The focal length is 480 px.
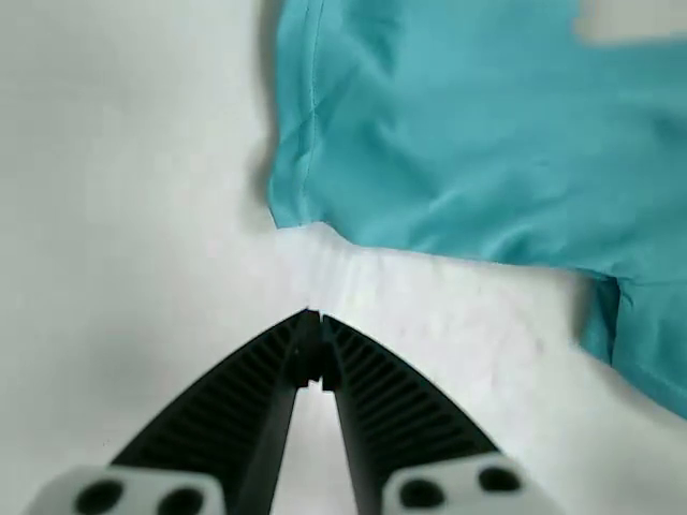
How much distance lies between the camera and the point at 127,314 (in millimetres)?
280

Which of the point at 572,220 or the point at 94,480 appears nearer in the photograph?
the point at 94,480

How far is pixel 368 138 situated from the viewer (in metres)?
0.25

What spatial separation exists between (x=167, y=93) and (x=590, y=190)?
0.744 feet

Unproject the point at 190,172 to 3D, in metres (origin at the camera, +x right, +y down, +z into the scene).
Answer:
(-0.083, -0.046, 0.265)

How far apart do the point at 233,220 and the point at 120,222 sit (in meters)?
0.06

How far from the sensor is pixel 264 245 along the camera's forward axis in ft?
0.88

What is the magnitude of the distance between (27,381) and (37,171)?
0.412ft

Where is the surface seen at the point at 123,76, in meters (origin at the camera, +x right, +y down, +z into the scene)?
(-0.116, -0.096, 0.259)

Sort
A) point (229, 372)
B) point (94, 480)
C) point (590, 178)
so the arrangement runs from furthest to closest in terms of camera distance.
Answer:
1. point (590, 178)
2. point (229, 372)
3. point (94, 480)

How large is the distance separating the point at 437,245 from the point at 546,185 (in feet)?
0.21

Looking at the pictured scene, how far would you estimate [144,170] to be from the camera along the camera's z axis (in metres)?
0.27

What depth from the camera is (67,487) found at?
0.07 m

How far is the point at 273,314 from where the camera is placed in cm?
27.4

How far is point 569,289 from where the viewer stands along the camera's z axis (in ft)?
0.86

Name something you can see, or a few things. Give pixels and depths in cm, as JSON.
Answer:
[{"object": "teal knit shirt", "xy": [483, 129], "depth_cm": 25.1}]

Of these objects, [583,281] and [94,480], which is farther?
[583,281]

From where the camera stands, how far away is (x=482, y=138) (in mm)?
251
